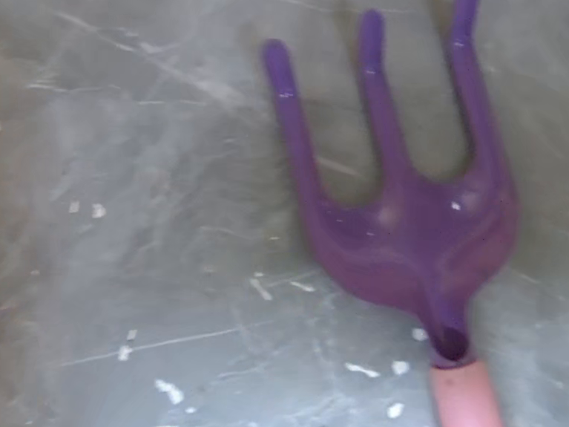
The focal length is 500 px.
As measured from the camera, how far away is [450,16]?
0.179m

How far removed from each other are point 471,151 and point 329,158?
0.163 ft

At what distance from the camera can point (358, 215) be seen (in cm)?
17.4

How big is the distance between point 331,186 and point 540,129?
2.93 inches

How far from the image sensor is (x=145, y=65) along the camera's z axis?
18.6 cm

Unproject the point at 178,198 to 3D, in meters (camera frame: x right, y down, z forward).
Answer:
(-0.039, -0.006, 0.184)

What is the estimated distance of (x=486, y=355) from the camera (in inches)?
6.94

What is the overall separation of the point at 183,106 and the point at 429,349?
4.68 inches

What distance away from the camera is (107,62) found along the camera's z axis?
0.612 ft

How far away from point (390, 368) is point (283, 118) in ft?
0.294

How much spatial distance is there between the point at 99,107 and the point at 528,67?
0.157 m

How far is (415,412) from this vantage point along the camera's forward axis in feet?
0.582

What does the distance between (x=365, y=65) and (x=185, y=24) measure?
0.069 m

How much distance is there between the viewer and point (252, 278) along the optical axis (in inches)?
7.14

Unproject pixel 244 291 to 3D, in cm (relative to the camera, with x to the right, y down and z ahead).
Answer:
(-1.4, 2.6, 18.2)

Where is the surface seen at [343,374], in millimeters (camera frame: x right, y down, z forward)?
(20, 52, 179)

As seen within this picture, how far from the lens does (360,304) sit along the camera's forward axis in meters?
0.179

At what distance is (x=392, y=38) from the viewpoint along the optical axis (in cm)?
18.0
